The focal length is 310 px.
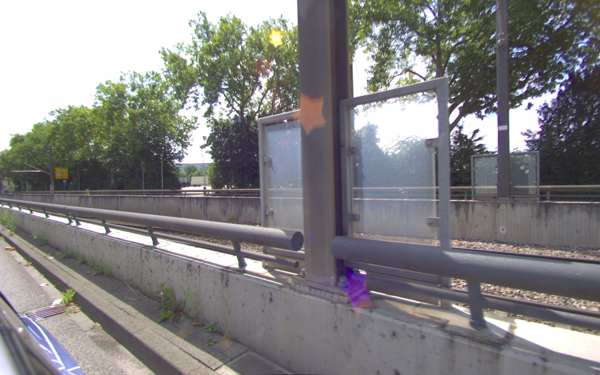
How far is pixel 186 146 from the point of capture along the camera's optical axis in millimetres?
45687

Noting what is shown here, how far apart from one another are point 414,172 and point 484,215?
11530 millimetres

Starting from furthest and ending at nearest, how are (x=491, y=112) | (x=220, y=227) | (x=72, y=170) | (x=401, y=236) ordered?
(x=72, y=170) → (x=491, y=112) → (x=220, y=227) → (x=401, y=236)

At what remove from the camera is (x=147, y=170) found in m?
44.2

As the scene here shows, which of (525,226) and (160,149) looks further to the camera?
(160,149)

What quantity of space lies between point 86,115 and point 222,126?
2659cm

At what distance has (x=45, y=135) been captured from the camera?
67.0 m

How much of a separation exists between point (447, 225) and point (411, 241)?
1.26 m

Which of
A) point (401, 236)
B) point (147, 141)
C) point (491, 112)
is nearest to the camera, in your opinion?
point (401, 236)

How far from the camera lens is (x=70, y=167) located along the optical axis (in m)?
71.4

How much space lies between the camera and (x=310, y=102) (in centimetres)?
211

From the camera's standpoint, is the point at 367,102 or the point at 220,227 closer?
the point at 367,102

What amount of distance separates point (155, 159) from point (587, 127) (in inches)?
1689

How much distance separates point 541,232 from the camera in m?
7.92

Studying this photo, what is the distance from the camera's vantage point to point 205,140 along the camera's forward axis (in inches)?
1357

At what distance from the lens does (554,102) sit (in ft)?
54.3

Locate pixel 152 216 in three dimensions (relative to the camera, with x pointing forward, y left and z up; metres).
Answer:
(21.52, 9.86, -2.03)

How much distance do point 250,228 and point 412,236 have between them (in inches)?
267

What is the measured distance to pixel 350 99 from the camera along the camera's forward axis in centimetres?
203

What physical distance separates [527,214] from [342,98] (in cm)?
847

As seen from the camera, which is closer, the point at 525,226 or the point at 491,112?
the point at 525,226

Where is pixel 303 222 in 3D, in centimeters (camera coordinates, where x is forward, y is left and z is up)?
(1287, -34, -143)

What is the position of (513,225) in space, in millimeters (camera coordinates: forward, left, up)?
(8332, -5828, -1006)
